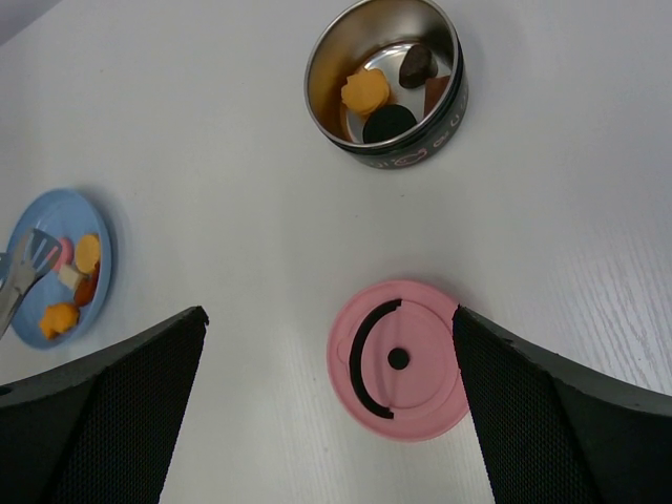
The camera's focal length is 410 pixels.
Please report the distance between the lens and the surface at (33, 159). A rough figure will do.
589mm
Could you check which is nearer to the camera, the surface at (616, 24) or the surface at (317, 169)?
The surface at (616, 24)
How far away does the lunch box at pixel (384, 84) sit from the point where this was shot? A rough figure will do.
338mm
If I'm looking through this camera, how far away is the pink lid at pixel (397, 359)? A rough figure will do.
316mm
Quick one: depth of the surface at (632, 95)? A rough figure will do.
282mm
